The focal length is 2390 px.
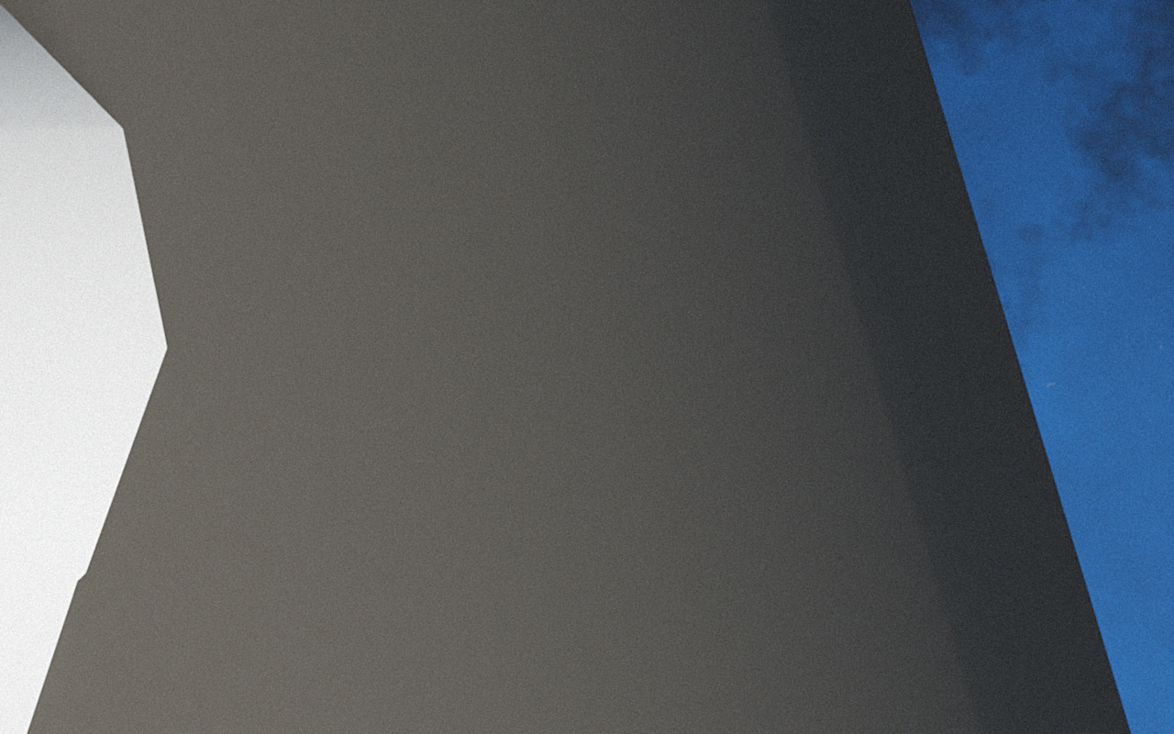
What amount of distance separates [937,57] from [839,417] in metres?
0.463

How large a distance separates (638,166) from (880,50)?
0.034m

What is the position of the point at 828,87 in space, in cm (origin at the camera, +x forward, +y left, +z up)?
(20.7, -2.1, 2.4)

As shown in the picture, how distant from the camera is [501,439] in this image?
0.186 metres

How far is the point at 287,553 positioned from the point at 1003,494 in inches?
2.48

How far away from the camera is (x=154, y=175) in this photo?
195 mm

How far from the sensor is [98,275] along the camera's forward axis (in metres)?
0.193

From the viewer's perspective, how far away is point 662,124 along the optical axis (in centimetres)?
19.6

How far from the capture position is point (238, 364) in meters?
0.190

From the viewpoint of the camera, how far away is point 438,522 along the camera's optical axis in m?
0.185

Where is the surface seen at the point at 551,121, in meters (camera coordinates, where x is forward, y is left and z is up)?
(0.192, 0.003, 0.020)

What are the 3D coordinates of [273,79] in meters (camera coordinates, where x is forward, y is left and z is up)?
(0.192, 0.025, 0.023)

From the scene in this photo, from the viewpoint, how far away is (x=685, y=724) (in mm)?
182

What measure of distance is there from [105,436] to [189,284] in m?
0.014

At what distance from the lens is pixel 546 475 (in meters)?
0.186

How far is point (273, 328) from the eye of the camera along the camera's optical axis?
0.619 ft

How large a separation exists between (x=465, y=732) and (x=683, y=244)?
4.3cm

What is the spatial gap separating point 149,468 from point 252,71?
1.30 inches
